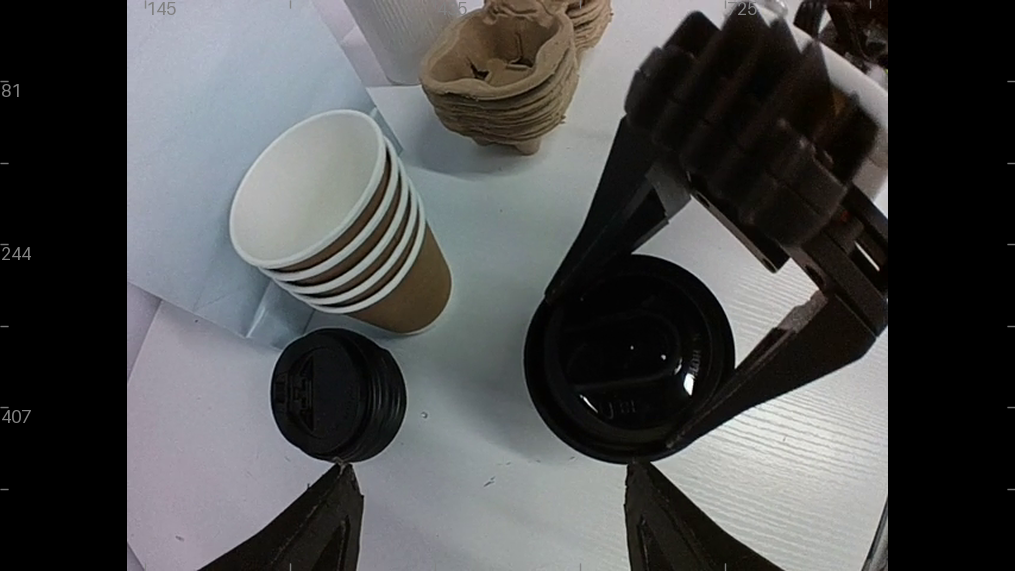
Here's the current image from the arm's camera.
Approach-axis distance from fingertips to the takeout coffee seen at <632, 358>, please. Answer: ~2.6 inches
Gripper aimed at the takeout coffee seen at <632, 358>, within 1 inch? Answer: No
